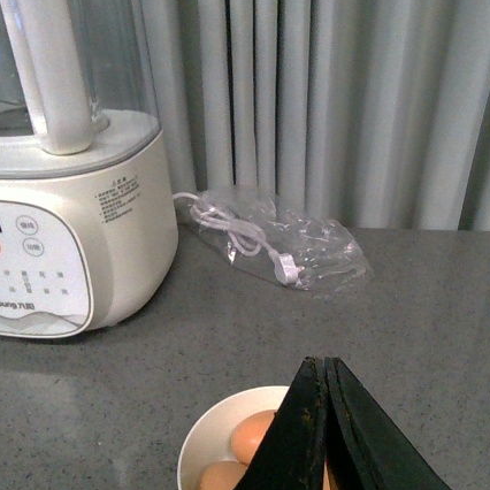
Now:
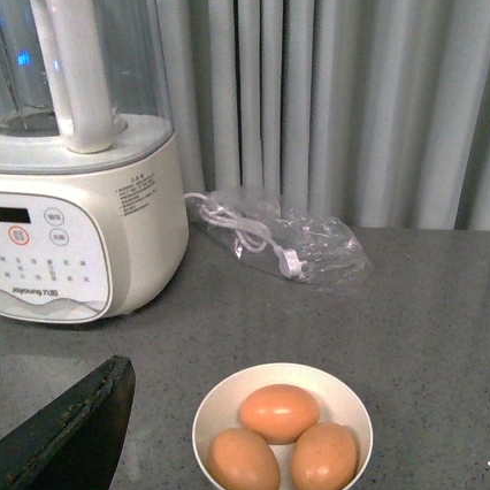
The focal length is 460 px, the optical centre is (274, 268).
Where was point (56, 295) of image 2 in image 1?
[33, 308]
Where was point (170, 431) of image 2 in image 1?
[156, 460]
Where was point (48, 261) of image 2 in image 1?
[23, 273]
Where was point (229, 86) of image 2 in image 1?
[221, 80]
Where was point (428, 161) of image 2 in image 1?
[431, 159]
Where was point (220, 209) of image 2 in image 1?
[212, 210]
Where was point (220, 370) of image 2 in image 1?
[210, 389]
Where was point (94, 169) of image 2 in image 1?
[71, 173]
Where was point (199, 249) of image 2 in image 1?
[190, 252]
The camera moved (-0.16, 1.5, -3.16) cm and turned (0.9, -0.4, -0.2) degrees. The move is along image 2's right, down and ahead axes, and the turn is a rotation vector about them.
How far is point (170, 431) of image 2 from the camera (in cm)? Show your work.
In image 1: (156, 460)
Lens distortion: small
With the camera's turn undone = (156, 460) rotated by (-0.9, 0.4, 0.2) degrees = (158, 468)
Shift in y = 468 − 431 = 37 px
Pixels from centre = 468 − 268 = 200 px
Depth = (focal length × move down − pixels from centre × move ahead) / shift = (460 × 1.5 − 200 × (-3.16)) / 37 = (690 − (-632)) / 37 = 1322 / 37 = 35.7 cm
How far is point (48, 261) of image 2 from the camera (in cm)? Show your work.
In image 1: (23, 273)
Lens distortion: small
With the camera's turn undone = (23, 273) rotated by (-0.9, 0.4, 0.2) degrees = (27, 279)
Shift in x = 27 − 48 = -21 px
Pixels from centre = 27 − 274 = -247 px
Depth = (focal length × move right − pixels from centre × move ahead) / shift = (460 × (-0.16) − (-247) × (-3.16)) / (-21) = (-73.6 − 780.52) / (-21) = -854.12 / (-21) = 40.7 cm
